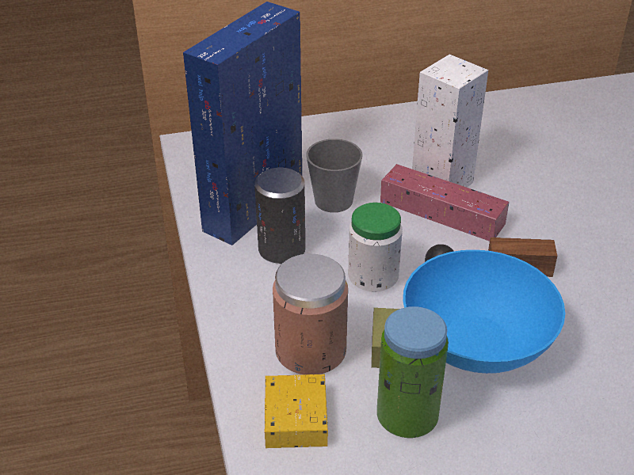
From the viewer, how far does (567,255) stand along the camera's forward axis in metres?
1.263

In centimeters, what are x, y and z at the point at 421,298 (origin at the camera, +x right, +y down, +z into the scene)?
(13.2, 7.8, 114.8)

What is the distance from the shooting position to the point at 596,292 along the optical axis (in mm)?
1205

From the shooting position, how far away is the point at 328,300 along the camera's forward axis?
1020 millimetres

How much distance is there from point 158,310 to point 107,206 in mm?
477

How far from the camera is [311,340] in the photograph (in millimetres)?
1049

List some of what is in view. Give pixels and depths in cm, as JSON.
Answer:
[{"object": "jar", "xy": [375, 247], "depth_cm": 115.0}, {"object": "bowl", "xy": [488, 308], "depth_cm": 117.2}]

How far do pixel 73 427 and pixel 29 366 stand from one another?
0.752ft

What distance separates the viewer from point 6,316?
89.95 inches

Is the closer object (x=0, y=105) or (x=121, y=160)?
(x=121, y=160)

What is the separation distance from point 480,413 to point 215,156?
47.0 cm

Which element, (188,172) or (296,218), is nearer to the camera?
(296,218)

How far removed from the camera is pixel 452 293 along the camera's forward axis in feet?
3.854

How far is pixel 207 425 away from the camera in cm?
202.0

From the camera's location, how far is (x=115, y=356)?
2179mm

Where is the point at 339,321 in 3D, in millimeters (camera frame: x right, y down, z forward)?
(26, 98, 1051)

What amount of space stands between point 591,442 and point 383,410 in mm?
237

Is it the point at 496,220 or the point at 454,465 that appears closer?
the point at 454,465
